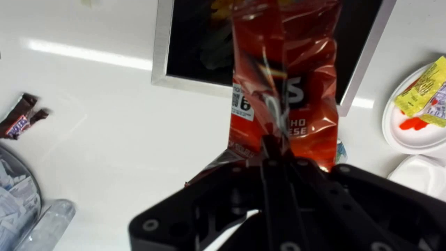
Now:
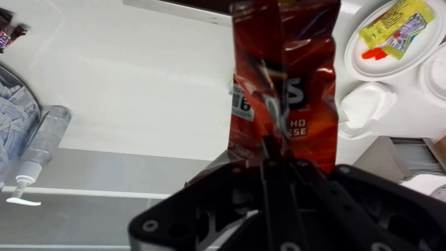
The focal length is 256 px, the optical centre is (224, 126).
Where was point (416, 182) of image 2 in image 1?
out of view
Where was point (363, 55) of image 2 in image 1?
[402, 126]
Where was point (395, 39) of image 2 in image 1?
[432, 106]
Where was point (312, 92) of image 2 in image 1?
moved
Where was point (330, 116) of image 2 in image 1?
moved
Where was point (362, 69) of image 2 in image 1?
[403, 140]
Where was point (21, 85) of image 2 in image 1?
[26, 175]
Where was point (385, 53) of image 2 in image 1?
[425, 122]
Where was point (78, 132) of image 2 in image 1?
[79, 234]
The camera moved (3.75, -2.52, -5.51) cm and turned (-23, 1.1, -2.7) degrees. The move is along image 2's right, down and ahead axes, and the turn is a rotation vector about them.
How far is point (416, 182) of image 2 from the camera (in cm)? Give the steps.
Match in image 1: out of view, so can't triangulate
Estimated depth ≈ 56.9 cm
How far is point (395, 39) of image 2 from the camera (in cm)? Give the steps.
Match in image 1: (432, 106)
Lens distortion: small
With the camera's turn undone = (432, 106) rotated by (23, -1.1, 2.7) degrees = (450, 6)
Disparity in x = 450 − 395 = 55 px
Pixels from centre = 450 − 224 = 226 px
Depth = (focal length × move right − pixels from centre × move ahead) / disparity = (256 × 3.75 − 226 × (-5.51)) / 55 = (960 − (-1245.26)) / 55 = 2205.26 / 55 = 40.1 cm
